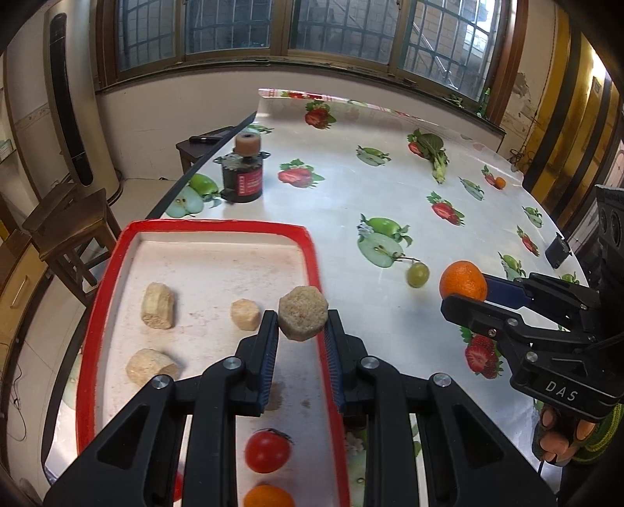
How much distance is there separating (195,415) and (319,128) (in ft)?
1.924

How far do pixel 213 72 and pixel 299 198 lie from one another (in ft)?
4.152

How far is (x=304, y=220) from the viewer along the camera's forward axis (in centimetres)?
31.2

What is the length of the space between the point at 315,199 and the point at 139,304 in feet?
0.877

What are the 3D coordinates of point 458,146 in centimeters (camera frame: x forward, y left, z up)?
(51.0, -44.0, 30.5)

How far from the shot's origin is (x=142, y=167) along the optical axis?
1545mm

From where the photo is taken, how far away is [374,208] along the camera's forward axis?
345 millimetres

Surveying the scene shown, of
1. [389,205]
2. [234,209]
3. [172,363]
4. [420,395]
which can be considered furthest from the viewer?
[389,205]

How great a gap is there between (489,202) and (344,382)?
0.592m

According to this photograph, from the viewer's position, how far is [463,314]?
4.65 inches

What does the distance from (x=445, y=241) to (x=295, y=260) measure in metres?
0.232

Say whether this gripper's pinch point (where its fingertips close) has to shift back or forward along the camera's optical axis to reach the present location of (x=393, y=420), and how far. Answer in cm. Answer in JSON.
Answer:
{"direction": "back", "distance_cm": 7.8}

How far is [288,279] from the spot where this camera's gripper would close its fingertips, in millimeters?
115

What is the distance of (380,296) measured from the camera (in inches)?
9.71

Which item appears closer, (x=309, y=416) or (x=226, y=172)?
(x=309, y=416)

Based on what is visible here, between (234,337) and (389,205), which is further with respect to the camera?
(389,205)

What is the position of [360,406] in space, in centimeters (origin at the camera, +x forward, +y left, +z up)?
(6.8, -2.0, -5.1)

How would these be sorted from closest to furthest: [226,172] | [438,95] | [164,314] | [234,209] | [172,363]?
[172,363]
[164,314]
[226,172]
[234,209]
[438,95]

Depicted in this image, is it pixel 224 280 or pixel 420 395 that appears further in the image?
pixel 224 280

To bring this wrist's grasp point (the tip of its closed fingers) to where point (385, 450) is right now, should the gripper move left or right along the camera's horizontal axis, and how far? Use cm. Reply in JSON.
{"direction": "right", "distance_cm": 2.2}

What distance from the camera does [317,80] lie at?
40.09 inches

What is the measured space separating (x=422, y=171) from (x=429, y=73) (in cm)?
117.6

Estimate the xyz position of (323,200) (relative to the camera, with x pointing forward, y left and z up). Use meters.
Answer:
(0.344, -0.035, 0.081)

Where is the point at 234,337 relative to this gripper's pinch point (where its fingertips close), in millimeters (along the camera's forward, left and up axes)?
(64, 56, -36)

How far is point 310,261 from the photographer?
0.791 ft

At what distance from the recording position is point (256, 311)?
197 millimetres

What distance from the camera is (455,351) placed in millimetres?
206
